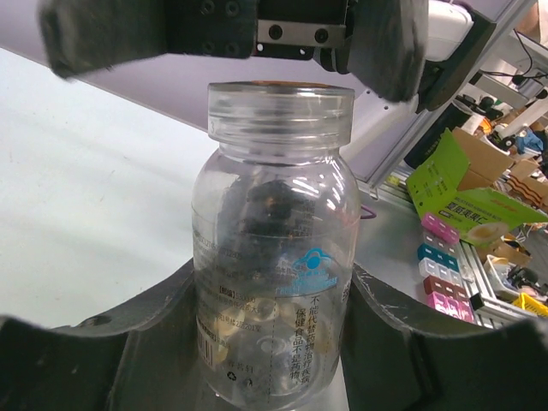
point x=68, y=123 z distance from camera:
57.5 centimeters
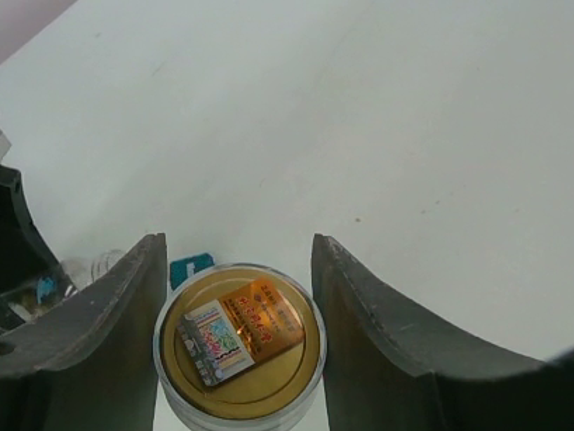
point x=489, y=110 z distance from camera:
54.1 centimeters
